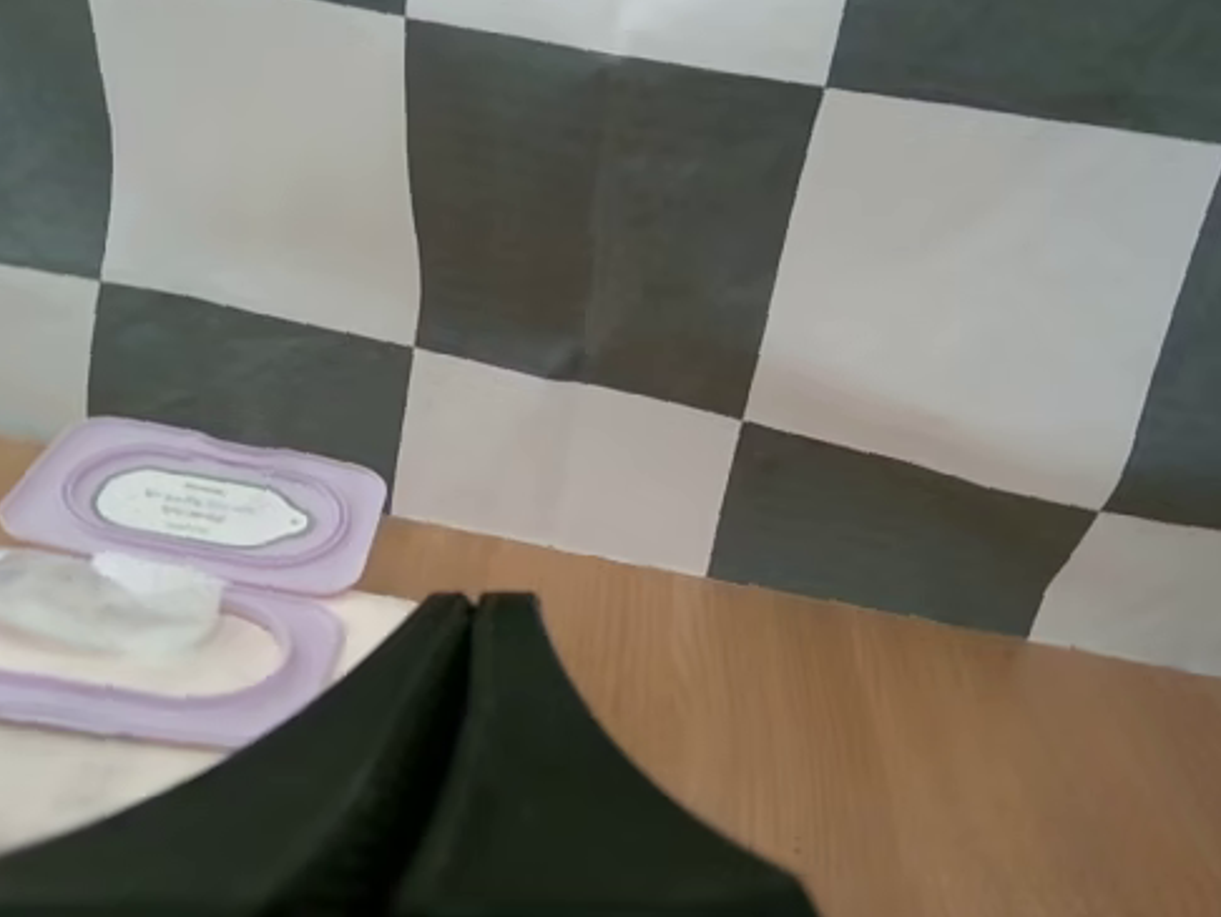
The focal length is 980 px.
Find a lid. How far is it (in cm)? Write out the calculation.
Pixel: (272, 518)
Opposite edges: (29, 470), (371, 538)
Apparent size = sqrt((371 - 29)^2 + (538 - 470)^2) = 349 px
Physical size ≈ 11.0 cm
Depth = focal length * physical size / apparent size = 980 * 11.0 / 349 = 30.9 cm
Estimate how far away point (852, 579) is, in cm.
46.2
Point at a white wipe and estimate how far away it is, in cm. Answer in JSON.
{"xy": [104, 604], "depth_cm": 25.7}
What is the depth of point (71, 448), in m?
0.322
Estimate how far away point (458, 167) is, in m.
0.395
